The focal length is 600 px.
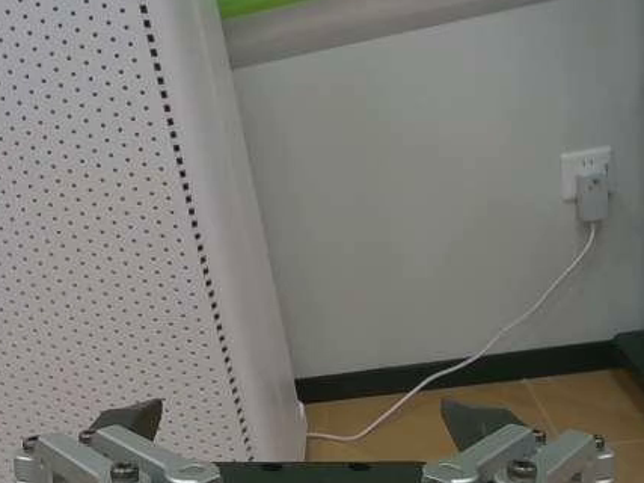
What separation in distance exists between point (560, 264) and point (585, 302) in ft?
0.306

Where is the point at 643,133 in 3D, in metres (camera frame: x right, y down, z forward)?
(0.547, -0.183, 1.067)

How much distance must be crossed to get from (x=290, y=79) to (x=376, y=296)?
43.7cm

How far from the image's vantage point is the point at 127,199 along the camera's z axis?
0.624m

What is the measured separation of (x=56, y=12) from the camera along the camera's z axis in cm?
57.6

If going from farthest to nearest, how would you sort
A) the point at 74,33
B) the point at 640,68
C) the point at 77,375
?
the point at 640,68, the point at 77,375, the point at 74,33

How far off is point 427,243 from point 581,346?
0.363 m

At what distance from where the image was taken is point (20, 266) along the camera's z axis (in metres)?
0.649

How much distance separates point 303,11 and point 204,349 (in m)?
0.633

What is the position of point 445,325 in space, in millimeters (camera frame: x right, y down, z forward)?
(240, 165, 1174)

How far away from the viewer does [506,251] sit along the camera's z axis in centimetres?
113.0

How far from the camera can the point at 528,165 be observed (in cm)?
108.7

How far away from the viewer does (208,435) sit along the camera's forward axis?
700mm

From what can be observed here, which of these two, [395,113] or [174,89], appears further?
[395,113]

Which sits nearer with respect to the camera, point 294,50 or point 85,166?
point 85,166

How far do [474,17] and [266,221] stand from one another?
19.60 inches

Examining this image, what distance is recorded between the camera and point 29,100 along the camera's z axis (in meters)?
0.599

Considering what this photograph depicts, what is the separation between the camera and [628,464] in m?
0.924

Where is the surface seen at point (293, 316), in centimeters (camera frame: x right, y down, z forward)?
(-5.8, 15.0, 117.8)

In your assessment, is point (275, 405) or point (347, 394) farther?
point (347, 394)

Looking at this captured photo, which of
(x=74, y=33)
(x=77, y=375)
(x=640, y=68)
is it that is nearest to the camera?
(x=74, y=33)

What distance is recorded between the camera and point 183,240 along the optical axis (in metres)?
0.635

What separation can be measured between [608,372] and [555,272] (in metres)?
0.229
